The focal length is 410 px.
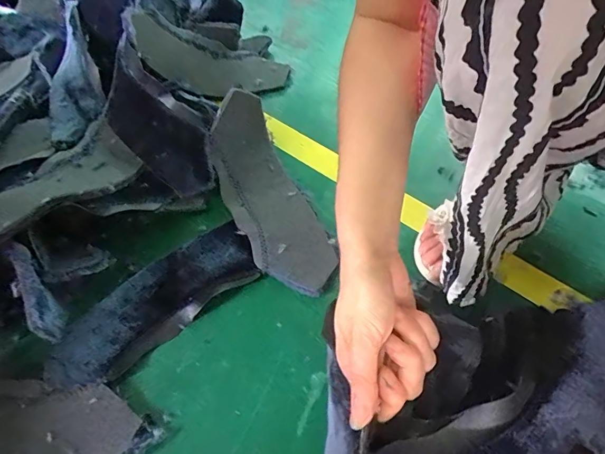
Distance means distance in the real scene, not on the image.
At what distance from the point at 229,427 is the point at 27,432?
21.1cm

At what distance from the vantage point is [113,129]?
0.555 meters

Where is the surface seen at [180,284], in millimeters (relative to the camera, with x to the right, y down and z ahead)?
(-155, 73, 519)

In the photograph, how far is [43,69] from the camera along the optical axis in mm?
677

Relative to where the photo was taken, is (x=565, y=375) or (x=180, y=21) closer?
(x=565, y=375)

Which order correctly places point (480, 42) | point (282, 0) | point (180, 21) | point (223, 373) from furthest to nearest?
point (282, 0) → point (180, 21) → point (223, 373) → point (480, 42)

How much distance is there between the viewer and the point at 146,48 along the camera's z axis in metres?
0.578

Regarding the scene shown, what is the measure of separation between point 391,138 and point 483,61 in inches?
5.31

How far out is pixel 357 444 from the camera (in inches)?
10.85

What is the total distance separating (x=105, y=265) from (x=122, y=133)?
0.614ft

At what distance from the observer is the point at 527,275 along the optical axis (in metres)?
0.513

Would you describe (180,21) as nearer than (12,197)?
No

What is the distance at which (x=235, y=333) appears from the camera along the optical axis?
0.490 m

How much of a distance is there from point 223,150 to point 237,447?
1.205 ft

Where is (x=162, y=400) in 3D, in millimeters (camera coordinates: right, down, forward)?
(-155, 193, 451)

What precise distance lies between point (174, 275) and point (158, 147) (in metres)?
0.177

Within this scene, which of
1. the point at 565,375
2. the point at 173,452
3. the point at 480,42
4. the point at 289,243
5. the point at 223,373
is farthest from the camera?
the point at 289,243

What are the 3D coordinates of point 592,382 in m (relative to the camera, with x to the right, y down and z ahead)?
(0.200, 0.107, 0.280)

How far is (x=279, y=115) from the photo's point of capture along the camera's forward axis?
2.350ft

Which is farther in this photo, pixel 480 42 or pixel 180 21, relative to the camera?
pixel 180 21

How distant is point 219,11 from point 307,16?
0.983 ft

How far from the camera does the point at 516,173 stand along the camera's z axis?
0.267 m

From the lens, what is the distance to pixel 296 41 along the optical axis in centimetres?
85.0
